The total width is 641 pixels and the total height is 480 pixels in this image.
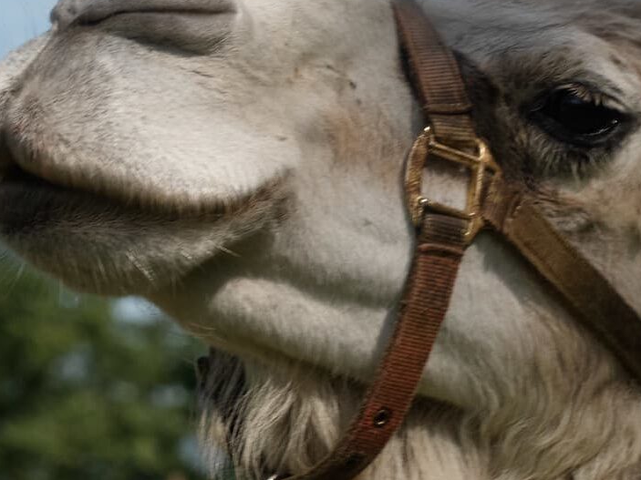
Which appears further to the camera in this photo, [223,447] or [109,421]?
[109,421]

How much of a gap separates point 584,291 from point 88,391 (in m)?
35.9

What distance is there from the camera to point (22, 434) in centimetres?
3507

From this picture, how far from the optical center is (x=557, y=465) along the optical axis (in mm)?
1787

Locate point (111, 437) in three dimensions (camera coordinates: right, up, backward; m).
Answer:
(-5.47, -5.19, -36.09)

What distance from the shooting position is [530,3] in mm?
1943

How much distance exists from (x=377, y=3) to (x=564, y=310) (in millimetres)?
453

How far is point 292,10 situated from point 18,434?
34.7 meters

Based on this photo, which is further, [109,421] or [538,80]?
[109,421]

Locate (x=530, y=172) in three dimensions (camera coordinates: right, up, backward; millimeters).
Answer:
(259, 83, -1764)

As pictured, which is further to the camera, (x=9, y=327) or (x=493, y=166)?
(x=9, y=327)

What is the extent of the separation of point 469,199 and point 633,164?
23 cm

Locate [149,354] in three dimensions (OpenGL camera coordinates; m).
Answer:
(-4.65, -3.13, -37.75)

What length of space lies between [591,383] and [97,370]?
36356mm

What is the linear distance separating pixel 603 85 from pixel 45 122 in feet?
2.29

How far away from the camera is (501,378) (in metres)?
1.74

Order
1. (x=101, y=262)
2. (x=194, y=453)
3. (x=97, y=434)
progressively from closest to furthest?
(x=101, y=262) < (x=194, y=453) < (x=97, y=434)

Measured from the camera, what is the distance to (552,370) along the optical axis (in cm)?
176

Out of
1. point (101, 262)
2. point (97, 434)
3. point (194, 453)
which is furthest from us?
point (97, 434)

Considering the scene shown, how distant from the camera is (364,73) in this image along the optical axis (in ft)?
5.63

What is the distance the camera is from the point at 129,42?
1580 millimetres

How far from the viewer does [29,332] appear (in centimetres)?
3691

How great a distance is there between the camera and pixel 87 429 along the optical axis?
3550 centimetres
